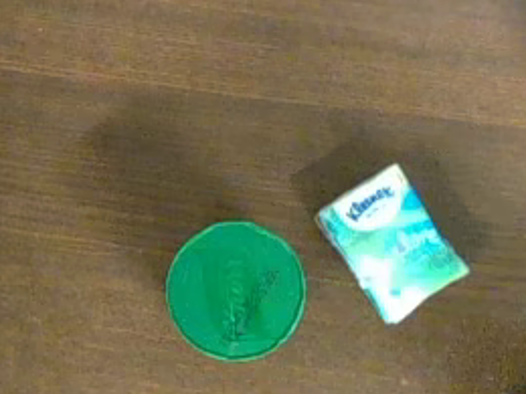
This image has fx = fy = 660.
Set the gripper width for the teal packet: how wide is it? Roughly is fine.
=> 5 centimetres or so.
how far away is the teal packet from the camera in this shot
Roughly is fine.
=> 36 centimetres from the camera.
What is the true length of the teal packet, not its size in pixels? Roughly is fine.
=> Around 7 centimetres long.
